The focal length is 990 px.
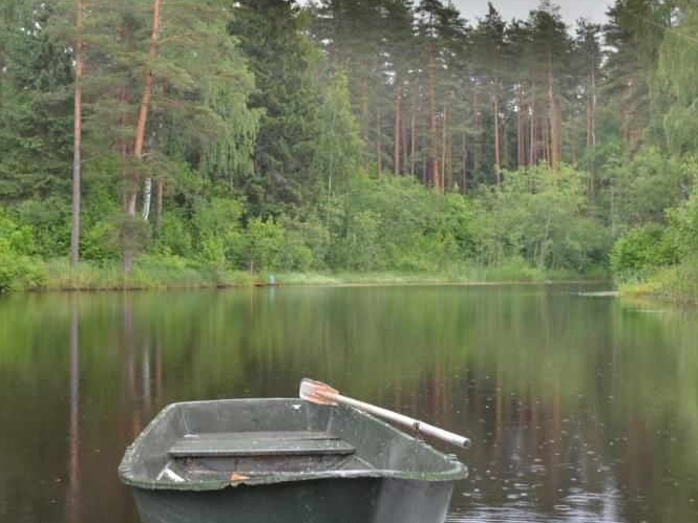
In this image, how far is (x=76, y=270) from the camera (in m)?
37.4

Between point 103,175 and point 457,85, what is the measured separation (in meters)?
31.4

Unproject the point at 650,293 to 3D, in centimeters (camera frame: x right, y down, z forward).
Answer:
(1111, 115, 3785)

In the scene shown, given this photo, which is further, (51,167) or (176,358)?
(51,167)

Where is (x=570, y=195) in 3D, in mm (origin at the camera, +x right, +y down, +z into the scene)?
(12754, -3879, 58279)

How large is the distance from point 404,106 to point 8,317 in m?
45.6

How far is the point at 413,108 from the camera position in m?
66.1

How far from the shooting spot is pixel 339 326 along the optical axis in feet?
80.3

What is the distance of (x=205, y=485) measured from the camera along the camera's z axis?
4970 mm

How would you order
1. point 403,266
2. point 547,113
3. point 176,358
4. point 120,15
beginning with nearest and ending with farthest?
point 176,358 → point 120,15 → point 403,266 → point 547,113

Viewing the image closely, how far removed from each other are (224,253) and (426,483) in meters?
40.0

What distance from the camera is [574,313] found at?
97.4 feet

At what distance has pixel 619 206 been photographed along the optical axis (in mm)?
57794

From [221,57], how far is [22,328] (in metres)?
22.8

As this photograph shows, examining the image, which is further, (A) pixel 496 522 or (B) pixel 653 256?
(B) pixel 653 256

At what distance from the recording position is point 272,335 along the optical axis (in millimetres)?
21484

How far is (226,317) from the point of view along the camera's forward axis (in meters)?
26.8

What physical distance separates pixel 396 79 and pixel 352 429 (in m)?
58.9

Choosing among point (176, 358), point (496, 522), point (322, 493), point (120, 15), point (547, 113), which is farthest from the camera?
point (547, 113)

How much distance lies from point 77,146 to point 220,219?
8.74m

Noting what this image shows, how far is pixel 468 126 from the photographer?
232ft

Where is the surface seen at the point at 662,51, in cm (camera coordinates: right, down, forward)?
(1237, -834, 3972)
